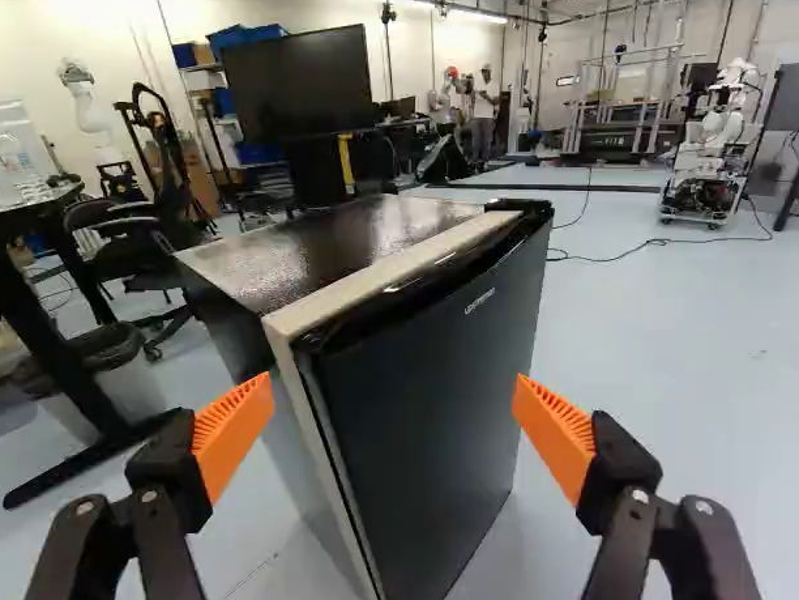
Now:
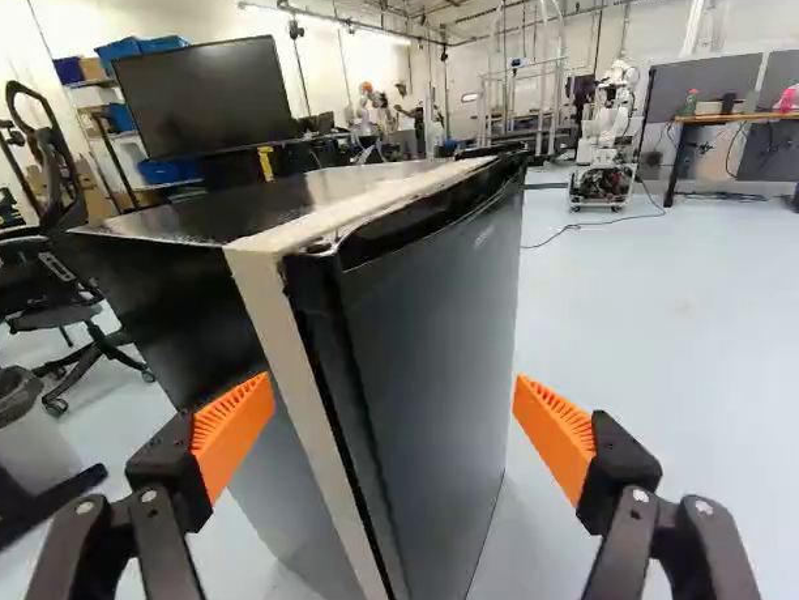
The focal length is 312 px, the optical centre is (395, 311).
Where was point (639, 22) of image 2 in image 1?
[780, 6]
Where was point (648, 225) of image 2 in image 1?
[748, 250]
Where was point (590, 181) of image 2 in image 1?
[688, 191]
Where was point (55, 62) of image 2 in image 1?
[173, 47]
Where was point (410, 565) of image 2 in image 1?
[380, 552]
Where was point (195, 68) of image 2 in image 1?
[291, 57]
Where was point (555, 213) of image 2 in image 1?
[640, 223]
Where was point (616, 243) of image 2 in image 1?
[704, 268]
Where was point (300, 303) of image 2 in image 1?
[301, 369]
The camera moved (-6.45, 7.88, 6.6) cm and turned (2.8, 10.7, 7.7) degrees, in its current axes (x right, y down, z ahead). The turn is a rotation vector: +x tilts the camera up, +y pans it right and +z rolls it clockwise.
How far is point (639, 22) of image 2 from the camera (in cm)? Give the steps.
Match in image 1: (780, 6)
Lens distortion: too large to triangulate
Depth by eye ~ 553.9 cm
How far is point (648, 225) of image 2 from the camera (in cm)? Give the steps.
Match in image 1: (748, 250)
Lens distortion: too large to triangulate
Depth by eye ~ 245.4 cm
